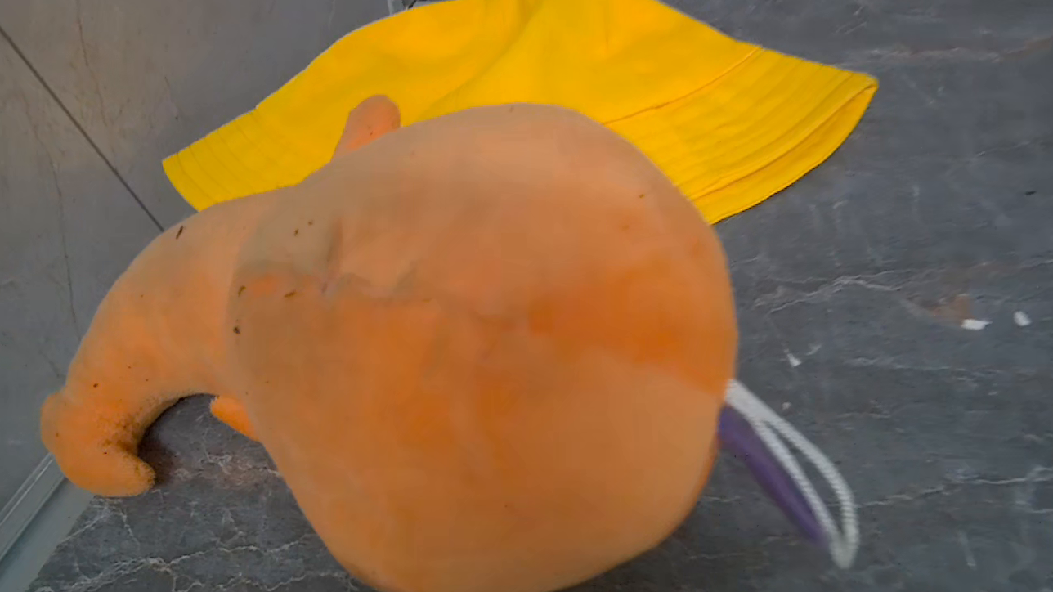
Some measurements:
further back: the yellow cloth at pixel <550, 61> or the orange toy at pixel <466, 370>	yellow cloth
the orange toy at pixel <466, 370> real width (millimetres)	97
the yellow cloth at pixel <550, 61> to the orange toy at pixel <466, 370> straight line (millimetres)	194
